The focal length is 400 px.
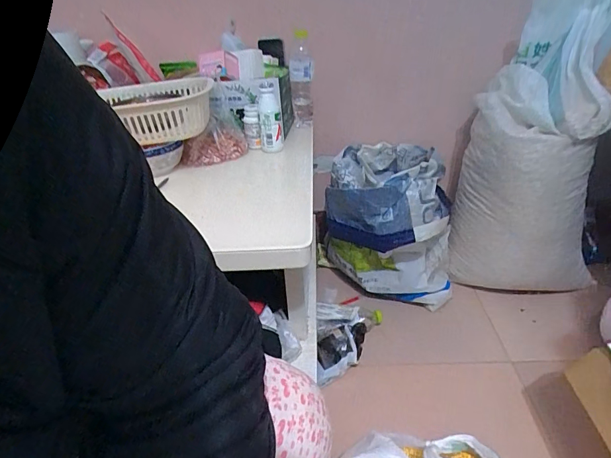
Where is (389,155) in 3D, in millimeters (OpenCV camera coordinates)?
(234, -206, 1122)

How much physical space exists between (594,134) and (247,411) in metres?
0.92

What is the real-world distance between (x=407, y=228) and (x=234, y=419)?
0.72 meters

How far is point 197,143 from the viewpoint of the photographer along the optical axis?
909mm

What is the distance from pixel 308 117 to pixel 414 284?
52.3 cm

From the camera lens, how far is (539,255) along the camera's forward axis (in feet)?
3.21

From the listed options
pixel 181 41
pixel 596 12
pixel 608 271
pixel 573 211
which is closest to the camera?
pixel 596 12

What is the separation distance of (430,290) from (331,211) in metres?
0.33

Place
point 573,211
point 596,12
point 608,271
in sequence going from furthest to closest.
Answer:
point 608,271 → point 573,211 → point 596,12

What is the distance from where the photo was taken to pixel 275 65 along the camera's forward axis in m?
1.03

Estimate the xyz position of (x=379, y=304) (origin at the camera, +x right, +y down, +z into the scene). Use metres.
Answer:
(0.204, 0.208, 1.107)

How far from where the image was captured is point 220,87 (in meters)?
0.97

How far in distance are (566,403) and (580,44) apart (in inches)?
28.80

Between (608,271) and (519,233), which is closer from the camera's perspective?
(519,233)

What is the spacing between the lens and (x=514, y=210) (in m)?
0.94

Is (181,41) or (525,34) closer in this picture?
(525,34)

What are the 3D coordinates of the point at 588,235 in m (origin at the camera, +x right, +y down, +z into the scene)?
(0.878, 0.021, 1.252)

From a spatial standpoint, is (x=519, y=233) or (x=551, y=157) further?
(x=519, y=233)

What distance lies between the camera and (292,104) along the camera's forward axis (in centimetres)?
109.6

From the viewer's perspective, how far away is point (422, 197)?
87.4 centimetres

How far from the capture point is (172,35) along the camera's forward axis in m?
1.05

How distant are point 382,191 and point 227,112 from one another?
412 millimetres

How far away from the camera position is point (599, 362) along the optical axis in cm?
65.5
